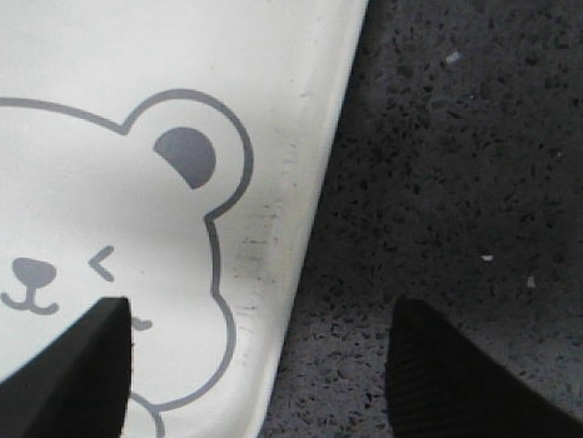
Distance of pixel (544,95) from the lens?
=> 15.8 centimetres.
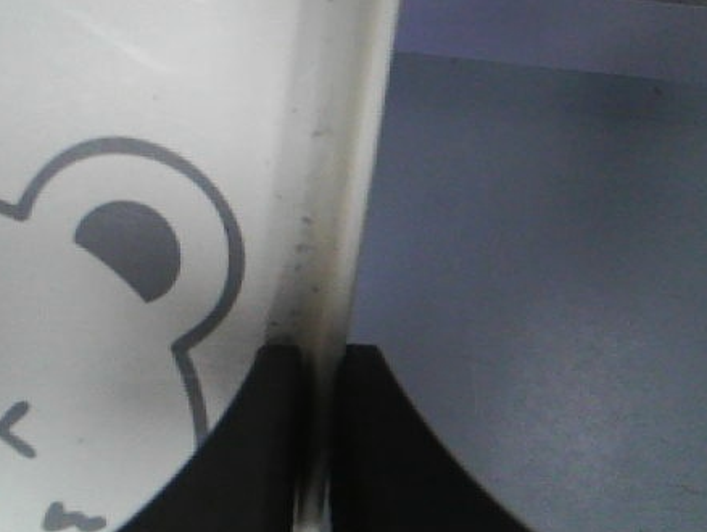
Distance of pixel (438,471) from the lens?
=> 8.5 centimetres.
